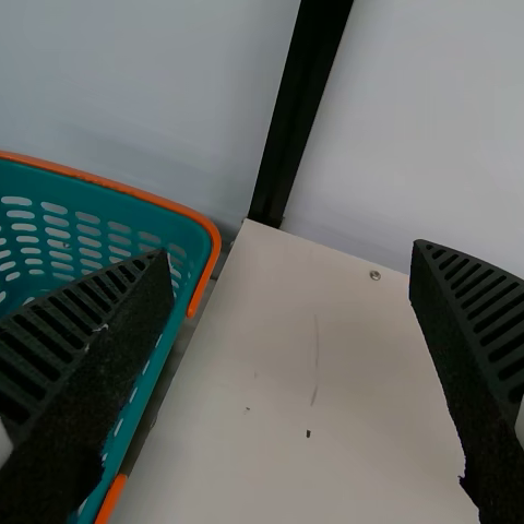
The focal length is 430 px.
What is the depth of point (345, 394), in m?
0.438
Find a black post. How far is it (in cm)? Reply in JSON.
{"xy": [320, 22], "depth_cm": 38.0}
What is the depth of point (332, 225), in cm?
60.7
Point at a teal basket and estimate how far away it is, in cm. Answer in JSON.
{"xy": [51, 226], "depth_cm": 48.9}
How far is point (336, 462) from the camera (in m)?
0.393
